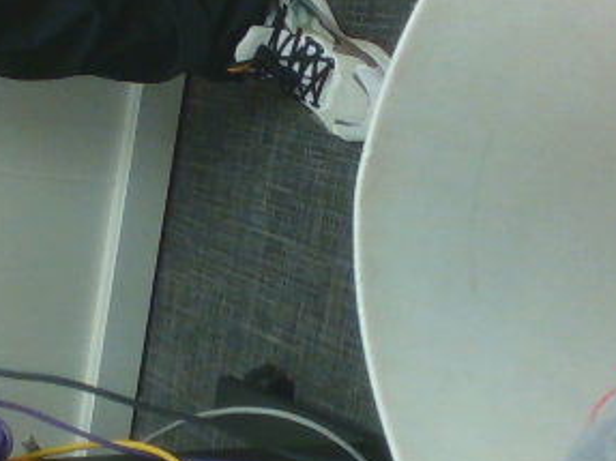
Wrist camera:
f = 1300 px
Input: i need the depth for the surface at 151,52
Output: Roughly 146.9 cm
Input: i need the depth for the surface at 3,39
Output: Roughly 131.4 cm
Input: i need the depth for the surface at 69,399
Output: Roughly 186.8 cm
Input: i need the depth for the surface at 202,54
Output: Roughly 152.1 cm
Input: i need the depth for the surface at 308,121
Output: Roughly 165.1 cm
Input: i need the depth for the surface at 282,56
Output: Roughly 153.5 cm
